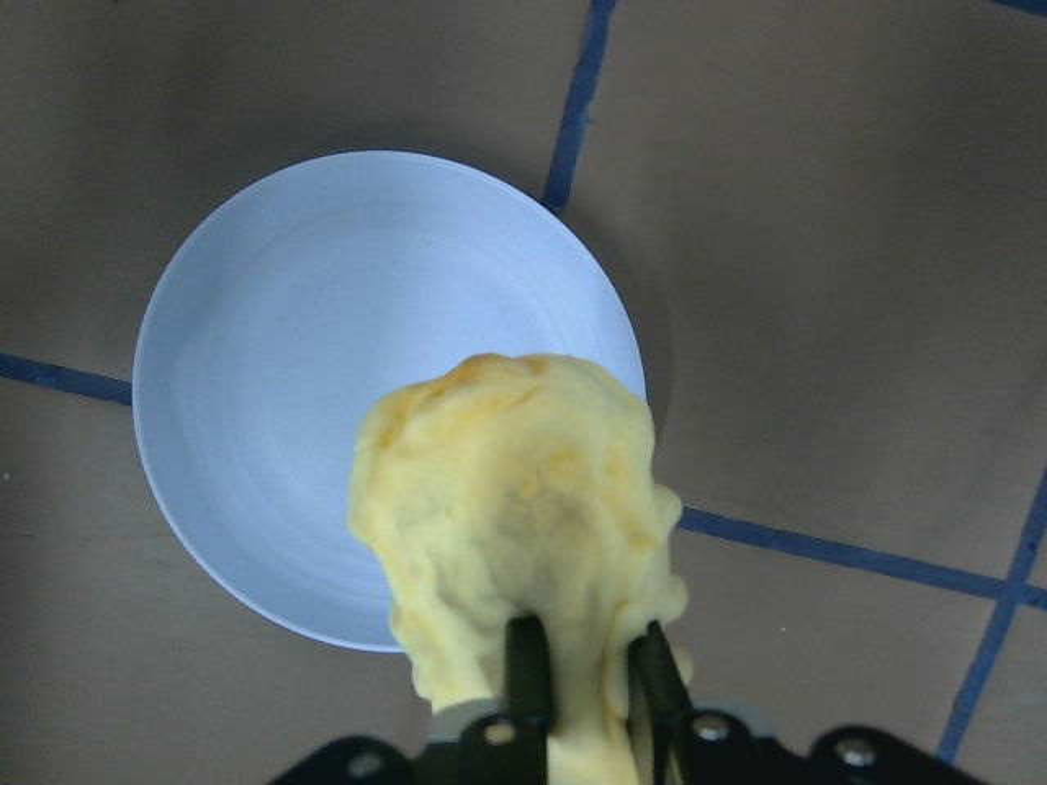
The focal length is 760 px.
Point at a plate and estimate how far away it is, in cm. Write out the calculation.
Location: (354, 273)
Endpoints: (190, 551), (527, 197)
Span in the image = √((527 − 190)² + (551 − 197)²) = 489 px
Real span ≈ 19.4 cm
Distance from the camera = focal length × real span / span in the image = 760 × 19.4 / 489 = 30.2 cm
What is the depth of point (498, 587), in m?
0.149
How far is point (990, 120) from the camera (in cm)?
30.3
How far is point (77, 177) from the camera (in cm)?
30.4
